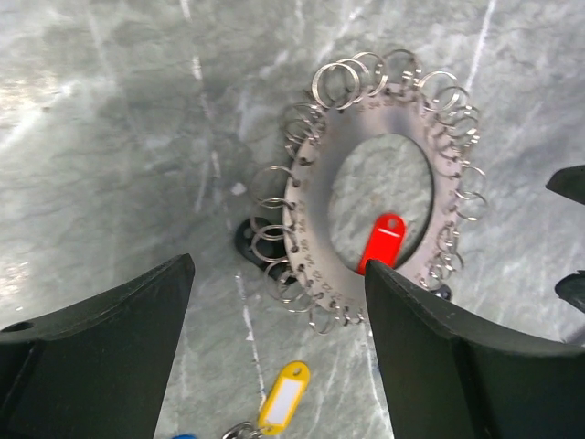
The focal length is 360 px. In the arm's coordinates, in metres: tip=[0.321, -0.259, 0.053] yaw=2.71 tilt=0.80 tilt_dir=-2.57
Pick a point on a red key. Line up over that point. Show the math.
Red key: pixel (388, 232)
Going straight down, the gripper lands at: (243, 240)
Gap right in the picture ≈ 0.094 m
Gap up in the picture ≈ -0.005 m (as if seen from straight overhead; perspective puts the point's pixel above the landing spot)
Picture right, in the arm's axes = (cos(yaw), sin(yaw)) = (cos(2.71), sin(2.71)) = (-0.908, 0.418)
Picture up, in the arm's axes = (-sin(yaw), cos(yaw)) = (-0.418, -0.908)
Move = gap right * picture right + gap up * picture up = 0.094 * (-0.908, 0.418) + (-0.005) * (-0.418, -0.908) = (-0.083, 0.044) m
New position = tip + move = (0.321, -0.259) + (-0.083, 0.044) = (0.238, -0.215) m
Length of the move = sqrt((-0.083)^2 + 0.044^2) = 0.094 m
Lined up to begin with (within 0.02 m)? 0.094 >= 0.02, so no
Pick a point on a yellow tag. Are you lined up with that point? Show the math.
Yellow tag: pixel (277, 412)
Going straight down, the gripper lands at: (243, 240)
Gap right in the picture ≈ 0.020 m
Gap up in the picture ≈ -0.113 m
Picture right, in the arm's axes = (cos(yaw), sin(yaw)) = (cos(2.71), sin(2.71)) = (-0.908, 0.418)
Picture up, in the arm's axes = (-sin(yaw), cos(yaw)) = (-0.418, -0.908)
Move = gap right * picture right + gap up * picture up = 0.020 * (-0.908, 0.418) + (-0.113) * (-0.418, -0.908) = (0.029, 0.111) m
New position = tip + move = (0.321, -0.259) + (0.029, 0.111) = (0.350, -0.148) m
Length of the move = sqrt(0.029^2 + 0.111^2) = 0.115 m
Lined up (within 0.02 m)? 0.115 >= 0.02, so no
